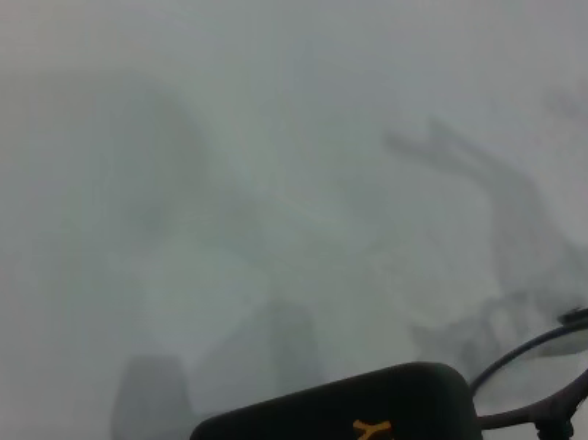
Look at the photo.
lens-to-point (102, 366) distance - 22.5 cm
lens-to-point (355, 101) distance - 33.0 cm
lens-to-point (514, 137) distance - 38.7 cm
